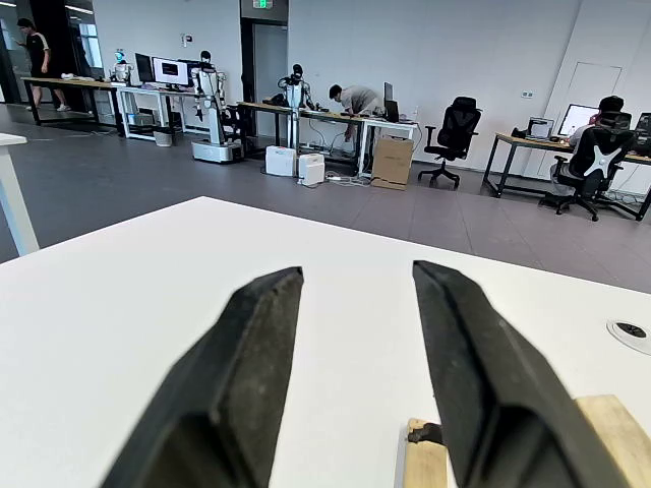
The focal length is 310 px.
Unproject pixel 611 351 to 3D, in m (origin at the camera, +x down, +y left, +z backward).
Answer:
(0.100, -0.290, -0.333)

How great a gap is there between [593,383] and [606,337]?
10.2 cm

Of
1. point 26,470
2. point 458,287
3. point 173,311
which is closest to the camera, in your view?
point 458,287

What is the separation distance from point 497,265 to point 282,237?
0.349m

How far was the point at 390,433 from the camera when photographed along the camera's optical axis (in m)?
0.220

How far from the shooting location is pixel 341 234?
21.35 inches

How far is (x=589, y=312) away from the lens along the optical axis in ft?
1.305

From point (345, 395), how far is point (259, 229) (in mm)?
350

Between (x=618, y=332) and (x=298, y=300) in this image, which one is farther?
(x=618, y=332)

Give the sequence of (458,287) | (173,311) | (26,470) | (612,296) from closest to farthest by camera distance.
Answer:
1. (458,287)
2. (26,470)
3. (173,311)
4. (612,296)

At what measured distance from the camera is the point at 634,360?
32.4cm

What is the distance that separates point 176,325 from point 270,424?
0.268m

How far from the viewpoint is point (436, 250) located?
0.524 metres

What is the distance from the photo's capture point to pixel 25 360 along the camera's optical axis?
0.238 meters

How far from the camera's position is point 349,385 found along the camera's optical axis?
253 mm

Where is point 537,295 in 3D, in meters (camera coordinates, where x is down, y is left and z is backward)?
(0.049, -0.265, -0.425)

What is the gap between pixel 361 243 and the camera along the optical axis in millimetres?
516

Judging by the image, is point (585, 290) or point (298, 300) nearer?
point (298, 300)

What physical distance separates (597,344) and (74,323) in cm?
53.2

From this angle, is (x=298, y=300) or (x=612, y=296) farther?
(x=612, y=296)

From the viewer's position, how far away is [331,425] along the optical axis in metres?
0.221

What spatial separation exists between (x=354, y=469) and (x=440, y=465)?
0.056 metres

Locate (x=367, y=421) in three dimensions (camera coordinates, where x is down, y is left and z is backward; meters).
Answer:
(0.119, -0.017, -0.226)
